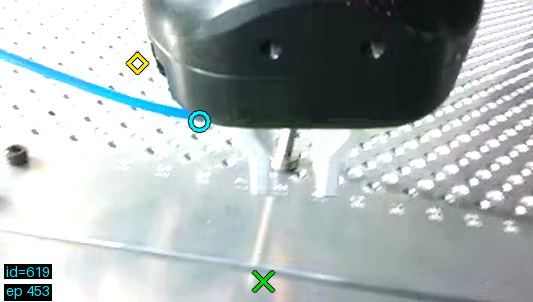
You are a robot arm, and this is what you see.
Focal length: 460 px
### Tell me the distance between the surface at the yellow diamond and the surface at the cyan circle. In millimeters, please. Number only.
86

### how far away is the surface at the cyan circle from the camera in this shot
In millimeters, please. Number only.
273

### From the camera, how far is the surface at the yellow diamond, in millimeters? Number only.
325

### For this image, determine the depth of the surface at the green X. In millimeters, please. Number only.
184

